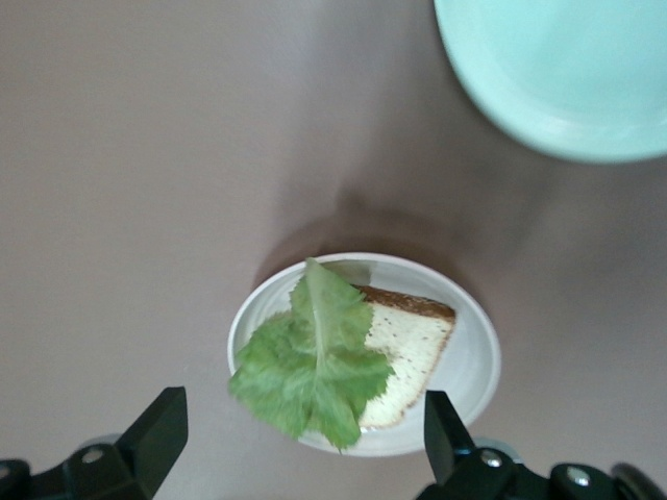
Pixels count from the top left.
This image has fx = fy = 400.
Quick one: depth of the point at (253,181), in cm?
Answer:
26.2
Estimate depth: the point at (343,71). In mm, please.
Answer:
225
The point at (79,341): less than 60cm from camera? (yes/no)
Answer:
Yes
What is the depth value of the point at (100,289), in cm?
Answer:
31.7
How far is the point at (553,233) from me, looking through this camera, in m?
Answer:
0.259
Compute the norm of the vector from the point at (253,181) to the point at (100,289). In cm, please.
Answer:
16.3
